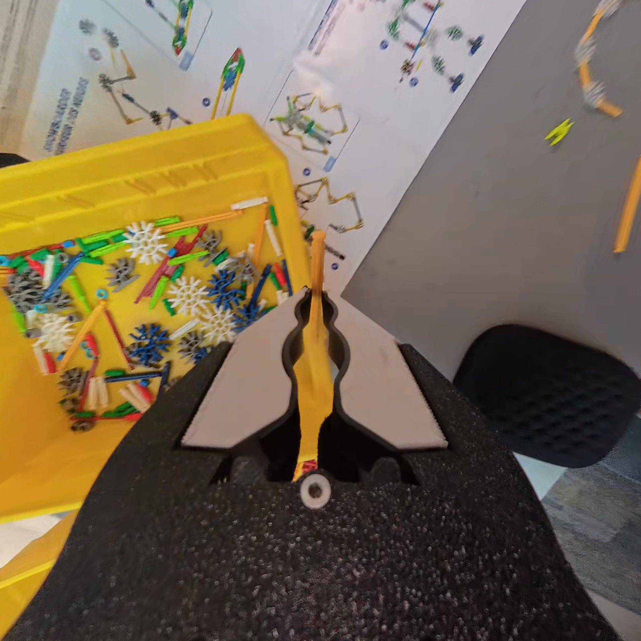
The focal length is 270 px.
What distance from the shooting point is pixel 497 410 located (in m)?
0.27

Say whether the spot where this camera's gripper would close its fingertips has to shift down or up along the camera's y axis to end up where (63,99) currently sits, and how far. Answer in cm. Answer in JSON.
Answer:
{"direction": "up", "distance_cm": 15.7}

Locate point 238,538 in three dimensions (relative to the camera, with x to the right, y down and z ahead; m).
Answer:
(-0.014, 0.037, 0.046)

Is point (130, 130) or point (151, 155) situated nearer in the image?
point (151, 155)

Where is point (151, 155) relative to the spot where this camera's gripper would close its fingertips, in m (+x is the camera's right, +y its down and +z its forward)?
(-0.100, -0.083, 0.006)

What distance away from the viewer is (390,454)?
0.209ft

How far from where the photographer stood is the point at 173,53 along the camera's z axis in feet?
0.73

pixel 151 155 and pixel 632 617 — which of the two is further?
pixel 632 617

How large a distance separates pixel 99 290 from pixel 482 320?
14.89 inches

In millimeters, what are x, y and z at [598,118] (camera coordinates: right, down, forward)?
(249, -181, 241)

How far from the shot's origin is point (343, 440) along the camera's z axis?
73 millimetres

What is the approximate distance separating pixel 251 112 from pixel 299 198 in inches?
3.26

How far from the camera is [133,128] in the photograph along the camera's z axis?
234 millimetres

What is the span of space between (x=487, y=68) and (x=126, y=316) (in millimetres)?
399

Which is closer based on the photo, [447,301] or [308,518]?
[308,518]

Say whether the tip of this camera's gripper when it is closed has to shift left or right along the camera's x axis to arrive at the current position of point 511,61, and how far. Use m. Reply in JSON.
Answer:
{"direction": "right", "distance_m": 0.165}

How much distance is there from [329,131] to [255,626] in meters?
0.29

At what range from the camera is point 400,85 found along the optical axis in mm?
235

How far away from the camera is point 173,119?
0.24 meters

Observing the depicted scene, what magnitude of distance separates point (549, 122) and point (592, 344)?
0.22 metres

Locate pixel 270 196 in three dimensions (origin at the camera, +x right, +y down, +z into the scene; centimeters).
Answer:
(-4.5, -11.3, 24.3)

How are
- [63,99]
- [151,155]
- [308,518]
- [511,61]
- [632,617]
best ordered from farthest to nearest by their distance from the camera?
[632,617] > [511,61] > [63,99] > [151,155] > [308,518]

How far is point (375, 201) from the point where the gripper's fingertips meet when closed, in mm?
149

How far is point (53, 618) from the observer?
0.132ft

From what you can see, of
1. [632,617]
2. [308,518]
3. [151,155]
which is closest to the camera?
[308,518]

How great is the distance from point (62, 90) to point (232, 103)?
12.4 centimetres

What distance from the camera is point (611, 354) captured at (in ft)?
0.93
